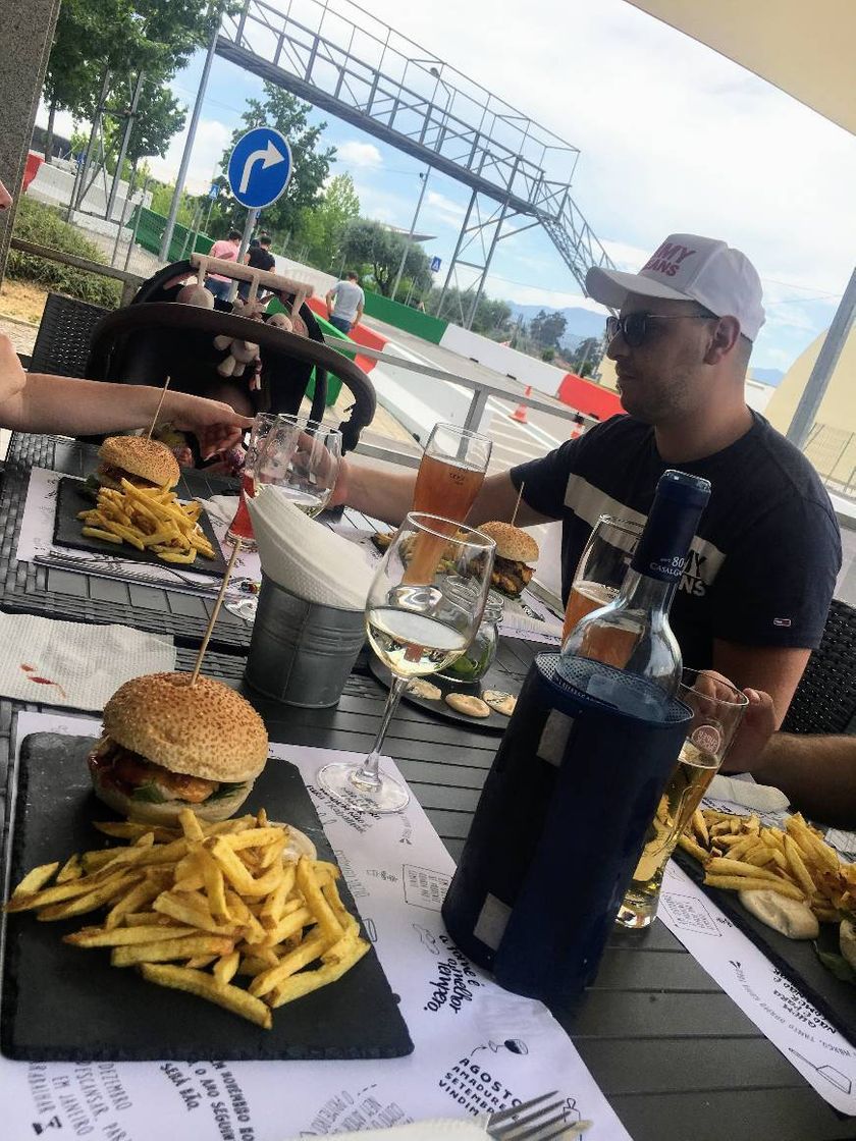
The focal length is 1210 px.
the white baseball cap at (x=688, y=279) maximum length = 22.7 centimeters
width across the man wearing white cap at (x=700, y=436) = 52.5 centimeters
distant one of the man wearing white cap at (x=700, y=436), the wine bottle = The man wearing white cap
